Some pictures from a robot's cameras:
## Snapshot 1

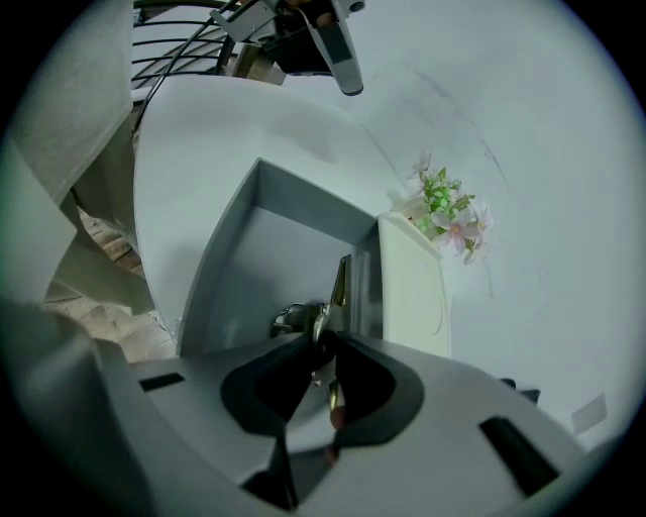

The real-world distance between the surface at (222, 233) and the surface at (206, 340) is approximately 79 millimeters.
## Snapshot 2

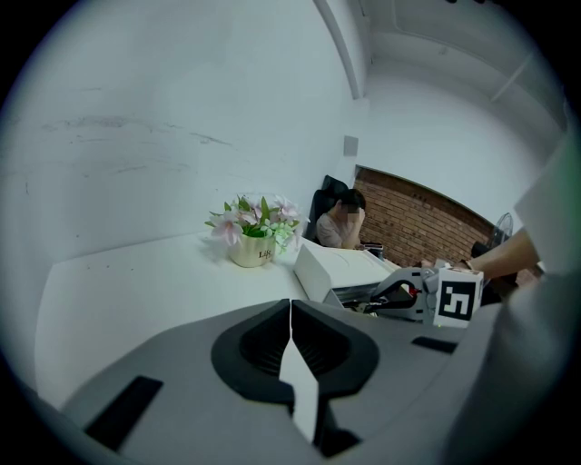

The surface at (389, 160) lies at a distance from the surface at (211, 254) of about 1759 millimeters.
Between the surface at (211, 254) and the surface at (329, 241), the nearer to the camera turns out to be the surface at (211, 254).
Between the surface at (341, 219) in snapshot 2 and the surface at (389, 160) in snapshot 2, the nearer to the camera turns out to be the surface at (341, 219) in snapshot 2.
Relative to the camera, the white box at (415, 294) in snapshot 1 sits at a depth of 132 millimeters.
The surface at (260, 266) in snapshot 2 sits 341 millimeters from the camera.
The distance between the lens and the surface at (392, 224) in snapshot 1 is 142 millimeters.
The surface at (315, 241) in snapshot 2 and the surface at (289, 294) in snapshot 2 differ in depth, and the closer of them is the surface at (289, 294) in snapshot 2.
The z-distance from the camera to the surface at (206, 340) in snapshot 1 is 85 millimeters.
